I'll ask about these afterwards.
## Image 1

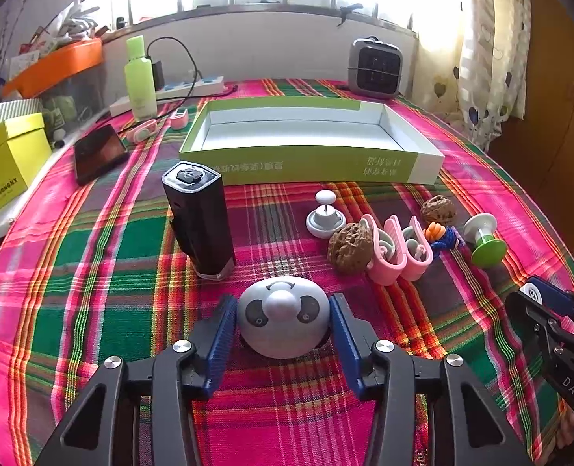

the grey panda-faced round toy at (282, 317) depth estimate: 10.3 cm
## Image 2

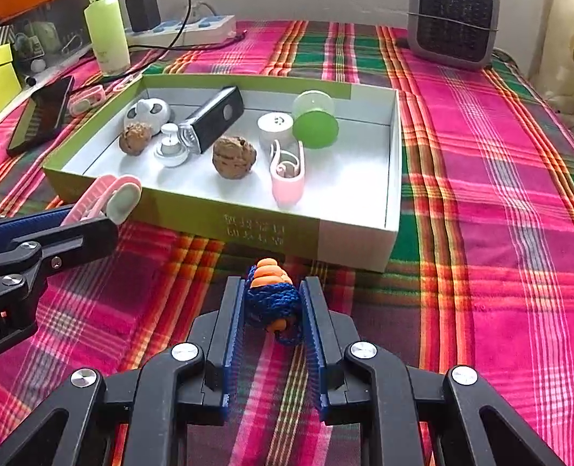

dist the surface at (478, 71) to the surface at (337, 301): 38.7 cm
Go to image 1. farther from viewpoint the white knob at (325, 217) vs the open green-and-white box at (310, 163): the open green-and-white box
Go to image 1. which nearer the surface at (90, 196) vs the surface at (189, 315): the surface at (189, 315)
